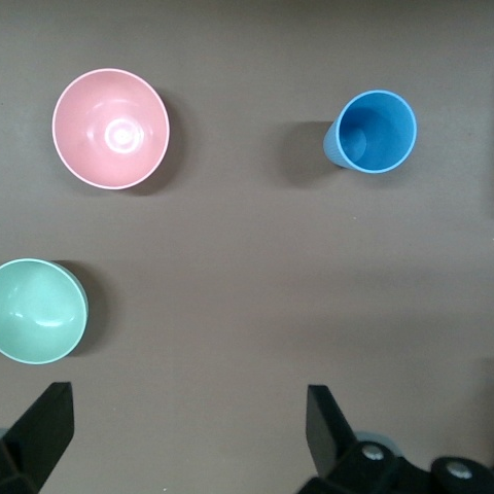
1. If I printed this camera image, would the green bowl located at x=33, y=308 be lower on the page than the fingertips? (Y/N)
N.
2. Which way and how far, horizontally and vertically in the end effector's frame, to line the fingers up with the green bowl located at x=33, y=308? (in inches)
9.4 inches to the left, 2.5 inches down.
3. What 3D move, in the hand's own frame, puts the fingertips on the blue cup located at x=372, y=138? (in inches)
7.9 inches to the right, 6.2 inches up, 13.5 inches forward.
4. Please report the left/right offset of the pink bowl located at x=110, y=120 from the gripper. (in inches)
4.8 inches to the left.
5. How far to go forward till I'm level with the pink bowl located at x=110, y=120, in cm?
35.3 centimeters.
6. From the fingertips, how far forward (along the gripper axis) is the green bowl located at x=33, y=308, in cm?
37.0 centimeters.
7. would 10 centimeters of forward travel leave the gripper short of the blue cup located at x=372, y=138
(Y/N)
Y.
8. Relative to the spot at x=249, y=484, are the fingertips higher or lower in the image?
Higher.
